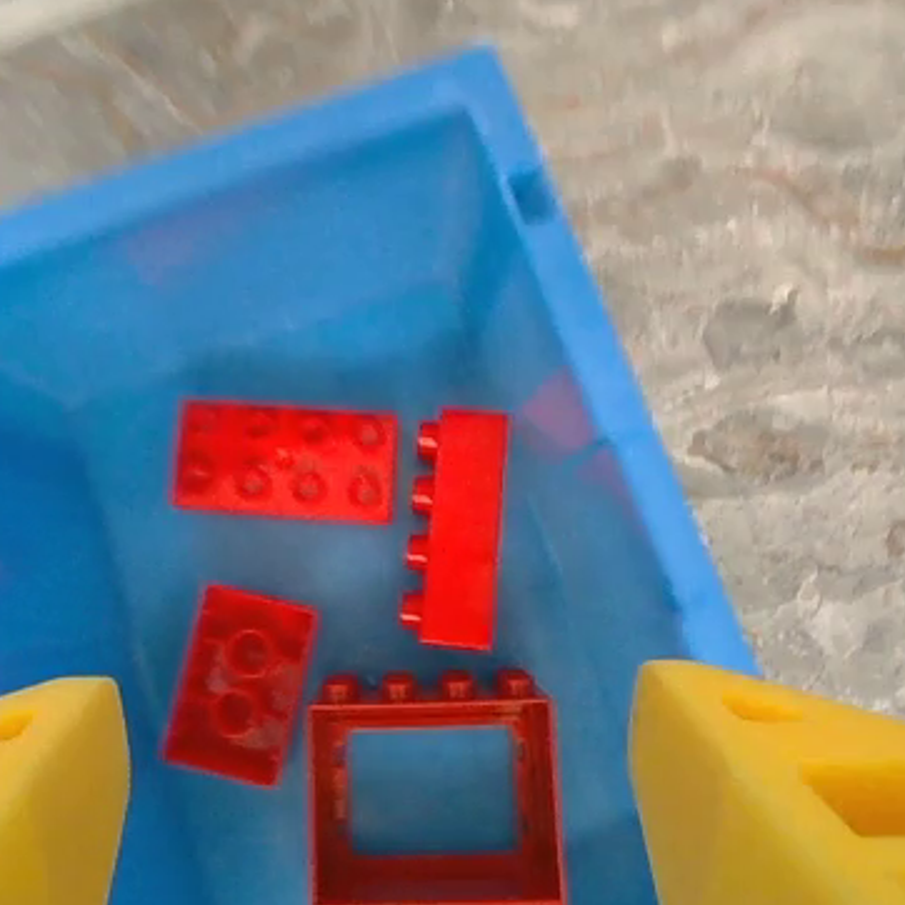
Question: Is the gripper more to the left than the lego at (x=408, y=896) is?
Answer: yes

Question: How far off is the small red studded plastic brick at (x=253, y=458) from whoever took this picture (inches)?
Answer: roughly 11.2 inches

Question: Determine the axial distance between the fingertips and the lego at (x=408, y=896). (in inches)
Answer: roughly 3.7 inches

Question: The small red studded plastic brick at (x=253, y=458), left or right of the fingertips, and how much (inches)?
Answer: 1.3 inches left

